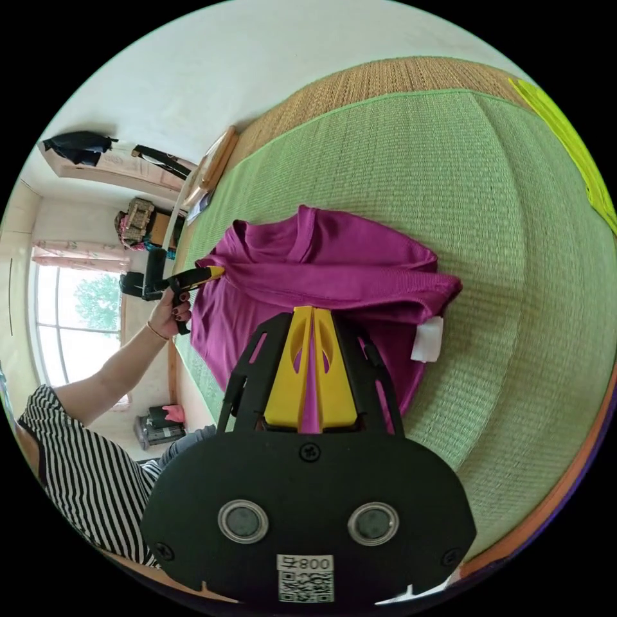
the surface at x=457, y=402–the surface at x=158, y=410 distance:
4391 mm
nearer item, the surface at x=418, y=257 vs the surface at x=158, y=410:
The surface at x=418, y=257
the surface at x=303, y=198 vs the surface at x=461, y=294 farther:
The surface at x=303, y=198
